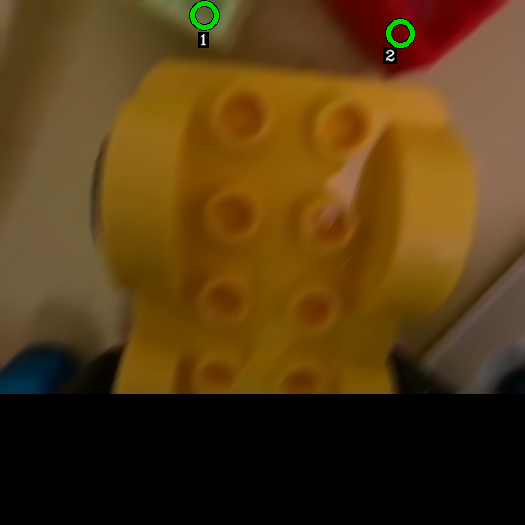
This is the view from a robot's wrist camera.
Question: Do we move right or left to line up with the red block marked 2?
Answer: right

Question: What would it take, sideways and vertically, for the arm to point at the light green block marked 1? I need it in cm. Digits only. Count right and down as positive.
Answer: [-0.7, -7.7]

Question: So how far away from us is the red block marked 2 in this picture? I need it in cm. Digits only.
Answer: 5.7

